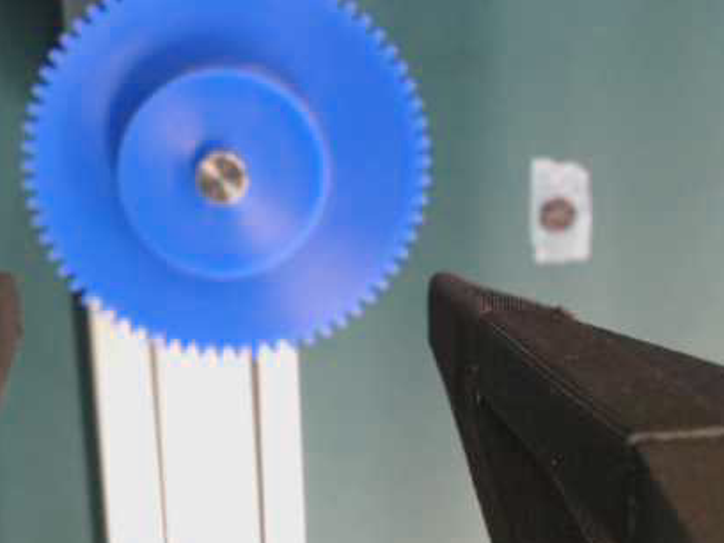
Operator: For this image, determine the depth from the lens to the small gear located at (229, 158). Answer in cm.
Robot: Around 26.2 cm.
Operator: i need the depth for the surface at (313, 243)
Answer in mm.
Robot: Around 282 mm.
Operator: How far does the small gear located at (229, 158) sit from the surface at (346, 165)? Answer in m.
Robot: Around 0.031 m.
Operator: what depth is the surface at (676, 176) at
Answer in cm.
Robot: Around 35.5 cm.
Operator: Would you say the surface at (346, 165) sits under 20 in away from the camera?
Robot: Yes.
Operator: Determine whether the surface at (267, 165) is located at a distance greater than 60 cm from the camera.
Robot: No.
